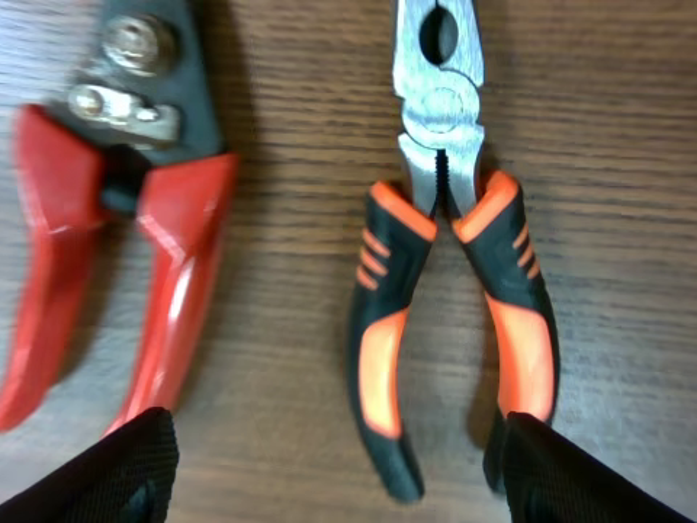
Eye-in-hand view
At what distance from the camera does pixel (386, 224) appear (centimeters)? 10.5 centimeters.
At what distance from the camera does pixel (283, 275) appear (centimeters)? 12.8 centimeters.
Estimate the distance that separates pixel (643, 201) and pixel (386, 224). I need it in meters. 0.067 meters.
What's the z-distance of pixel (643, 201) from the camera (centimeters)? 11.8 centimeters.
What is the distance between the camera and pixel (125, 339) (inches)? 5.4 inches.
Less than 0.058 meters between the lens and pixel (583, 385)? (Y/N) N.
